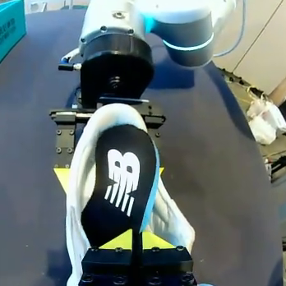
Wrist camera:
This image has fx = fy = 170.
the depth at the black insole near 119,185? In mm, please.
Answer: 116
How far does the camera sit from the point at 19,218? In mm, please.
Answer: 162
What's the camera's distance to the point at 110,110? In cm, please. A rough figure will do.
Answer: 12
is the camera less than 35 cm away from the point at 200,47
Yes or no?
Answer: yes
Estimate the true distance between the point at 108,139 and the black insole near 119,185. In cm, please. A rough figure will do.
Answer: 4
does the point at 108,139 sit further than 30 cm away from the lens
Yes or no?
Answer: no
